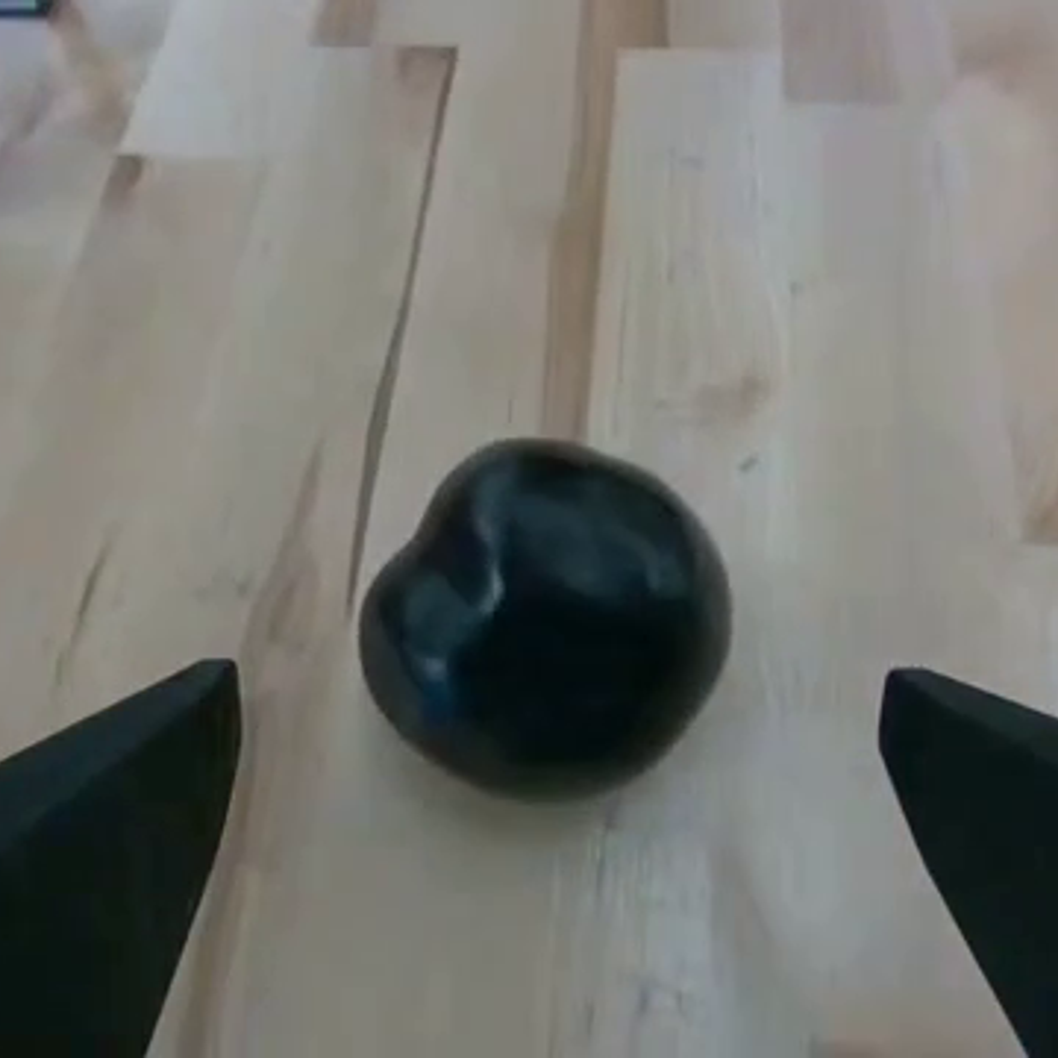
[INFO] the dark ball located at <545, 615> measured width: 4.8 cm
